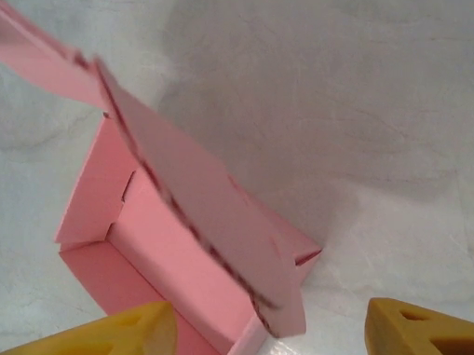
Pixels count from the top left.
Input: Compute the depth of the paper box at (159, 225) in camera coordinates. Report lengths in m. Use a full sentence.
Output: The paper box appears at a camera distance of 0.261 meters.
Input: do i go right to grab the paper box? (Y/N)
Output: N
